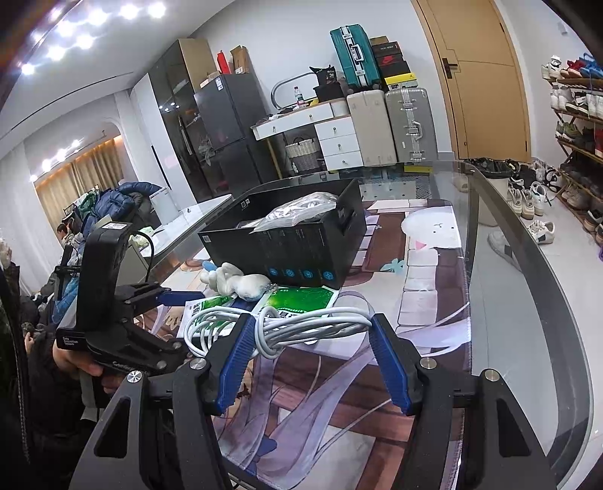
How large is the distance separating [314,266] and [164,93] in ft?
11.437

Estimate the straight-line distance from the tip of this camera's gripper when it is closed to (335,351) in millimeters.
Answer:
58

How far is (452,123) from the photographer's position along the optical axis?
1625 millimetres

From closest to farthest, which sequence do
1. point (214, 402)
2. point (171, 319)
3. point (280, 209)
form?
point (214, 402) → point (280, 209) → point (171, 319)

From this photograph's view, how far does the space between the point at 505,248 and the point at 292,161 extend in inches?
89.98

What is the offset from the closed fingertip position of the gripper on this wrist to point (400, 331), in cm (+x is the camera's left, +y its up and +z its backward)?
(-6.8, -1.9, -4.0)

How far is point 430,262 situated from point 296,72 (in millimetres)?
2500

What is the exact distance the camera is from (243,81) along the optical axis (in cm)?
184.4

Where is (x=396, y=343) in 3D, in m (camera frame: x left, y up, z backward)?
(-0.035, -0.034, -0.089)

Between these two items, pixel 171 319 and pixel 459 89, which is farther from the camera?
pixel 459 89

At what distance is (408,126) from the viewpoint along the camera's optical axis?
147.0 cm

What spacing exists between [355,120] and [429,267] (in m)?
1.839

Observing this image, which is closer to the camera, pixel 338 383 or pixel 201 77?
pixel 338 383

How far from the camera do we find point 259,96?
2.063 m

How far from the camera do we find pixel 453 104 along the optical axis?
1.499m

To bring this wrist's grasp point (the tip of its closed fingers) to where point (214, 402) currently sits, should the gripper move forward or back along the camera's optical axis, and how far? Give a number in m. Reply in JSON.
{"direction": "back", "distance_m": 0.069}

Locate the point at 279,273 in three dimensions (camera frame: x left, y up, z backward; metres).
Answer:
(0.037, -0.012, -0.251)

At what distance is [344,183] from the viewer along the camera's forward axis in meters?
0.279

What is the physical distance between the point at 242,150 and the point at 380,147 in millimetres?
1378

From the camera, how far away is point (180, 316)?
259 millimetres

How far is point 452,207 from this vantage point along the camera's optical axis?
11.88 inches

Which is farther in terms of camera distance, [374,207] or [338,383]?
[374,207]

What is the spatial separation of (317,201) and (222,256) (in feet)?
0.461

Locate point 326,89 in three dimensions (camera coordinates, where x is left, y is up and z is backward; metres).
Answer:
(-0.108, 1.459, -1.571)

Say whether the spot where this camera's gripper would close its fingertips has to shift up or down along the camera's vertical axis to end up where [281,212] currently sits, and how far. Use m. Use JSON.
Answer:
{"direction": "up", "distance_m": 0.085}

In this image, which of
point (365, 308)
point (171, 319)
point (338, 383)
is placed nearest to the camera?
point (338, 383)

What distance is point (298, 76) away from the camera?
1.788m
